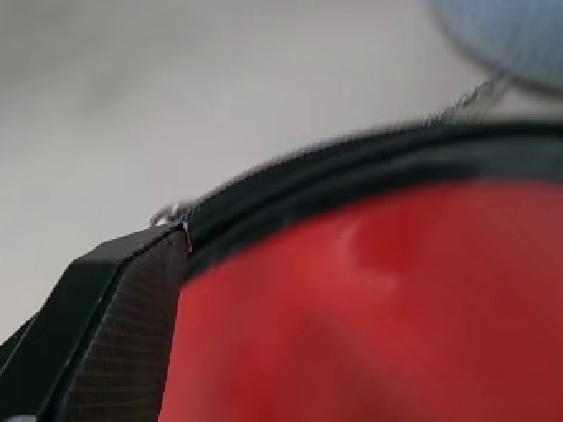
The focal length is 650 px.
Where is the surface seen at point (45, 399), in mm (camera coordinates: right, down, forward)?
(-21, 17, 61)

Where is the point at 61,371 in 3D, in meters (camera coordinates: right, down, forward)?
(-0.021, 0.015, 0.064)

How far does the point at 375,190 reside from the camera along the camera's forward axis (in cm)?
15.7

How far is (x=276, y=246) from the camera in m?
0.152

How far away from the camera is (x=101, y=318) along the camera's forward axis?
0.070m

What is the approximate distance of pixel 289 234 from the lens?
0.502ft

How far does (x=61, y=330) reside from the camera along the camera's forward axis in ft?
0.225

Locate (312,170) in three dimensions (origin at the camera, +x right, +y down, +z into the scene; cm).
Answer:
(0.8, -1.0, 15.8)

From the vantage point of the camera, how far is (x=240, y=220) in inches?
6.03

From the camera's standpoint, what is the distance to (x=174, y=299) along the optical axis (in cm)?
9.8

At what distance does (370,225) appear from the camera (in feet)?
0.506

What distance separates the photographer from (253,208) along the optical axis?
0.154 m
